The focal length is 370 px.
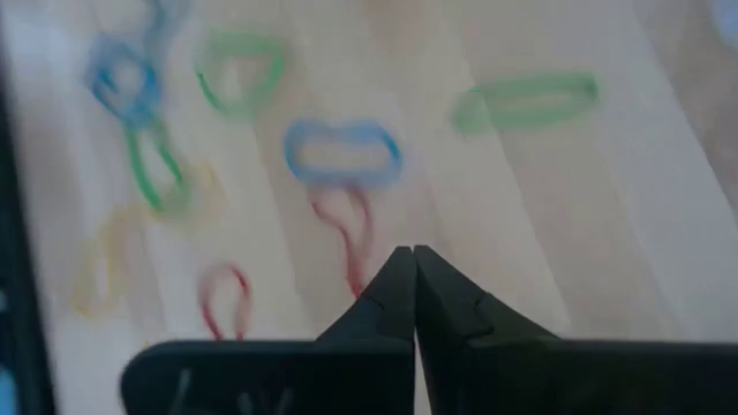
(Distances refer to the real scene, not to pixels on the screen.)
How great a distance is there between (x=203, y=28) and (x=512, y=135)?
21.9 centimetres

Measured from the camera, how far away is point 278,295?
22.5 centimetres

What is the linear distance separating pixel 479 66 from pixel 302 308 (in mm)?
178

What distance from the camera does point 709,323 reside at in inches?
7.25

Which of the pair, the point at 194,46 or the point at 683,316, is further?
the point at 194,46

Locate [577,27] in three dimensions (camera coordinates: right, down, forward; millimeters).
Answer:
(122, -105, 214)

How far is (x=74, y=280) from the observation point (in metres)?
0.25

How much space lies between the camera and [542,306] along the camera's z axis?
0.652ft

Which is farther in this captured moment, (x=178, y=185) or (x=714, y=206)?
(x=178, y=185)

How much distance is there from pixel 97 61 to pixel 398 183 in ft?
0.79

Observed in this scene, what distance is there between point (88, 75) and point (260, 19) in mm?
136

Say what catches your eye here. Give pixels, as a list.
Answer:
- blue band (343,152)

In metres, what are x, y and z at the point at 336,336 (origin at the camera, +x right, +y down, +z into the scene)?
(-0.005, 0.021, 0.061)

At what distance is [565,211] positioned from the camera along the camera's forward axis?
20.3 cm

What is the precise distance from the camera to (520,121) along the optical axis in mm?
213

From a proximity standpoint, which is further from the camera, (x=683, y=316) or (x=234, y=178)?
(x=234, y=178)

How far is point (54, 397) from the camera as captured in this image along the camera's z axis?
0.797ft

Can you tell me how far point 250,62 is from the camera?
24.9 centimetres
